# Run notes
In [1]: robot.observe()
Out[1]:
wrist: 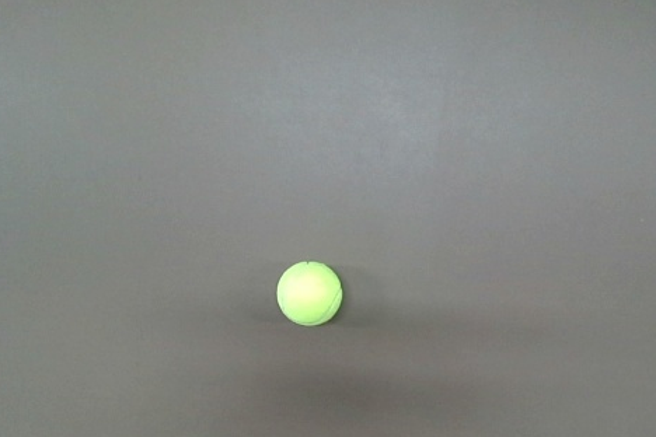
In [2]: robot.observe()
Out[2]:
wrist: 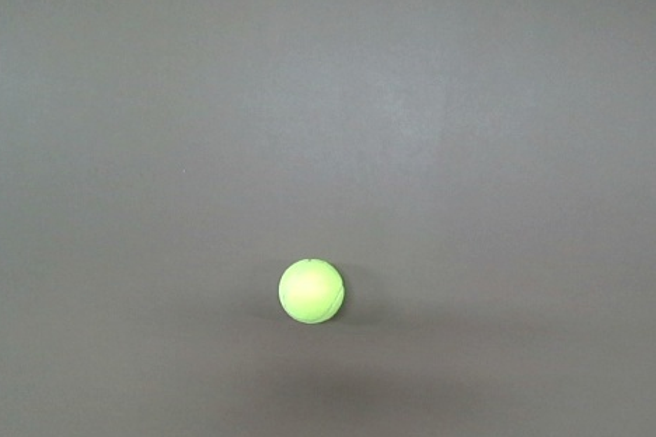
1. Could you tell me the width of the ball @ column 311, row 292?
67 millimetres
